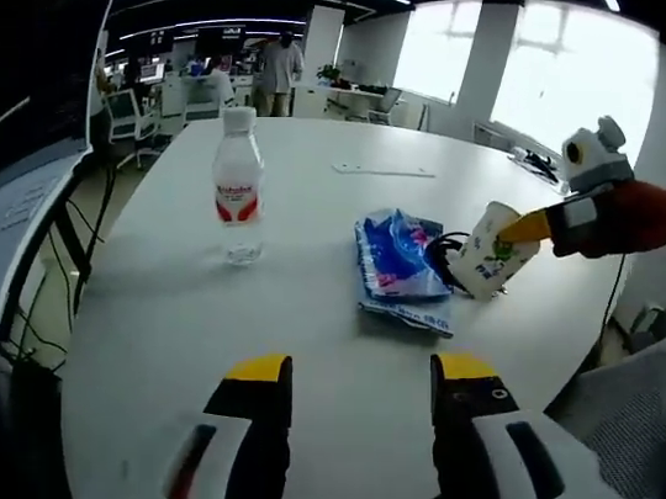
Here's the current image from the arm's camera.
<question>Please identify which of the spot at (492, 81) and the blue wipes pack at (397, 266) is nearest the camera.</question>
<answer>blue wipes pack at (397, 266)</answer>
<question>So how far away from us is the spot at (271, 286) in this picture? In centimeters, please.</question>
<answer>28.3</answer>
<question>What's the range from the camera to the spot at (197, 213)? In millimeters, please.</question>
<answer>373</answer>
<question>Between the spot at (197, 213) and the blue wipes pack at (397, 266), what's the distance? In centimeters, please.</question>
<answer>31.1</answer>
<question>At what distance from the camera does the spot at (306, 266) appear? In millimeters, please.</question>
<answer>316</answer>
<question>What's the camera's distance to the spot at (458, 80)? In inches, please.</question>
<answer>106.2</answer>
